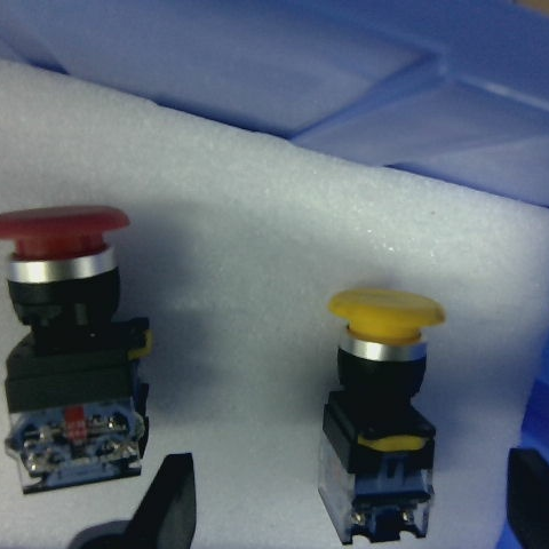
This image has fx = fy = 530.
If the gripper wants to line up with the yellow button seen at 390,317, which way should it move laterally?
A. left
B. right

B.

Can you tell me if the yellow button seen at 390,317 is right or left of the red button seen at 65,231 in this shot?
A. left
B. right

B.

Which way does the red button seen at 65,231 have to go in the picture to reach the yellow button seen at 390,317? Up or down?
A. up
B. down

B.

